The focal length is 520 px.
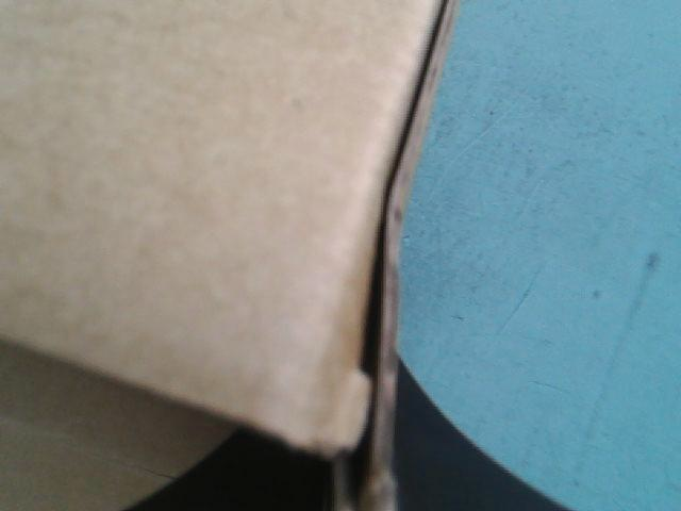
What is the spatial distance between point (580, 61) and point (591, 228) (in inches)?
4.15

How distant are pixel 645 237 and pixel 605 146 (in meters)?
0.056

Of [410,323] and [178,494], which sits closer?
[178,494]

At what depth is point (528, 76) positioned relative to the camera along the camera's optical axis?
31.4cm

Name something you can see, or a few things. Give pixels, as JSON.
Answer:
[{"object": "brown cardboard box", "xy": [193, 192]}]

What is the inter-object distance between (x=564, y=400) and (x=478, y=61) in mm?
194

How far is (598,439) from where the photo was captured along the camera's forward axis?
0.257 meters

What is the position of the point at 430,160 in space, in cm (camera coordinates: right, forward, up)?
(5.1, 29.5, 3.9)

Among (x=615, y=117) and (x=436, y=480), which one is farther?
(x=615, y=117)

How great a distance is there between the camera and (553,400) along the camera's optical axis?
0.261 m

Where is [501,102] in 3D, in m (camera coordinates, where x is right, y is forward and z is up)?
(0.095, 0.308, 0.074)

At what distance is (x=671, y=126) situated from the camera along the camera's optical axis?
30.9cm

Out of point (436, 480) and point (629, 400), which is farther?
point (629, 400)

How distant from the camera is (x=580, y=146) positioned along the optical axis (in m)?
0.302

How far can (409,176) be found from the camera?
0.937 ft

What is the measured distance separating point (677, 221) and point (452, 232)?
125 millimetres

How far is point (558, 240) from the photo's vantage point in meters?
0.285

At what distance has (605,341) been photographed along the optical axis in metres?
0.271
